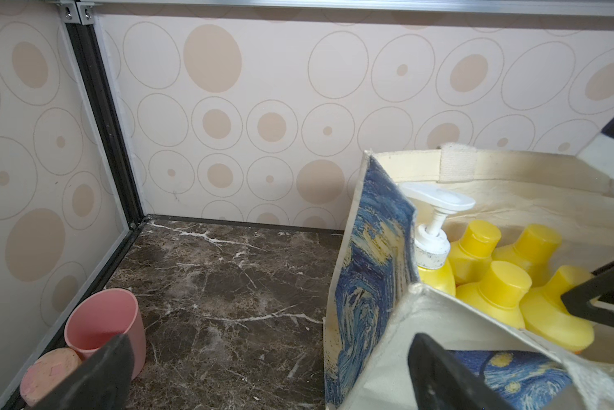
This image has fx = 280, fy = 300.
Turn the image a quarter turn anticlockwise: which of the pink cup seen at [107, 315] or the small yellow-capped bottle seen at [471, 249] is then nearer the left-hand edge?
the small yellow-capped bottle
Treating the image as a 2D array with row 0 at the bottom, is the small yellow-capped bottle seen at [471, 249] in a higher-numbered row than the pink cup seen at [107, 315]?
yes
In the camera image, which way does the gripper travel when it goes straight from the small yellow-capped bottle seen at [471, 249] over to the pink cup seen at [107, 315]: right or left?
left
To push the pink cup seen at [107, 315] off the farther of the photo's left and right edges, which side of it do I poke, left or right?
left
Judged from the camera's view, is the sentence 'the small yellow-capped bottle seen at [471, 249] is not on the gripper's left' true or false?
true
